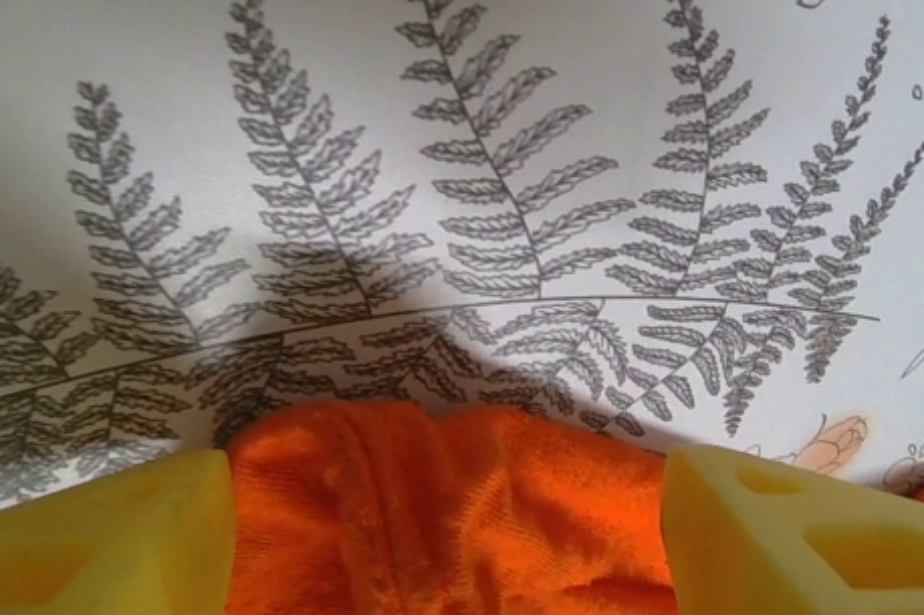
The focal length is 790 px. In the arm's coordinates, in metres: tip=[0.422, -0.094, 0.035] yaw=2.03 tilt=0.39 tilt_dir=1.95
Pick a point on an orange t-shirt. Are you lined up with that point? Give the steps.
Orange t-shirt: pixel (428, 545)
Where the gripper would land: (408, 406)
Gap right in the picture ≈ 0.000 m
Gap up in the picture ≈ -0.017 m
Picture right, in the arm's axes = (cos(yaw), sin(yaw)) = (cos(2.03), sin(2.03)) = (-0.443, 0.896)
Picture up, in the arm's axes = (-sin(yaw), cos(yaw)) = (-0.896, -0.443)
Move = gap right * picture right + gap up * picture up = 0.000 * (-0.443, 0.896) + (-0.017) * (-0.896, -0.443) = (0.015, 0.008) m
Goal = tip + move = (0.422, -0.094) + (0.015, 0.008) = (0.437, -0.086) m
Distance to move = sqrt(0.015^2 + 0.008^2) = 0.017 m
Lined up (within 0.02 m)? 0.017 < 0.02, so yes
